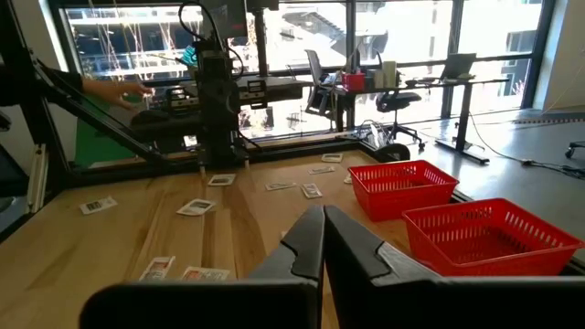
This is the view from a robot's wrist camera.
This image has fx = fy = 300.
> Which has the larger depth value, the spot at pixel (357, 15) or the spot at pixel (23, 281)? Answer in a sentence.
Between the spot at pixel (357, 15) and the spot at pixel (23, 281), the one lying at greater depth is the spot at pixel (357, 15).
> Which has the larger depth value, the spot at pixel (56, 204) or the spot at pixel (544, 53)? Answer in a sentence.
Between the spot at pixel (56, 204) and the spot at pixel (544, 53), the one lying at greater depth is the spot at pixel (544, 53).
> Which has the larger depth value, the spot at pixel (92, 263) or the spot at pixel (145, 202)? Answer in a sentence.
Between the spot at pixel (92, 263) and the spot at pixel (145, 202), the one lying at greater depth is the spot at pixel (145, 202).
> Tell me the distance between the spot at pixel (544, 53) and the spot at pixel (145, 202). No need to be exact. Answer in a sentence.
The segment joining the spot at pixel (544, 53) and the spot at pixel (145, 202) has a length of 4875 mm.
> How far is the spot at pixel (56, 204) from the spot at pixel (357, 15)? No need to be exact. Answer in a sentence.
The Euclidean distance from the spot at pixel (56, 204) to the spot at pixel (357, 15) measures 3201 mm.
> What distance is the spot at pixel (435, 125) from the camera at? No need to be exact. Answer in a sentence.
Seen from the camera, the spot at pixel (435, 125) lies at a depth of 3598 mm.
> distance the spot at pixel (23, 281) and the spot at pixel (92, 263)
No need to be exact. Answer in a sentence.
The spot at pixel (92, 263) lies at a distance from the spot at pixel (23, 281) of about 80 mm.
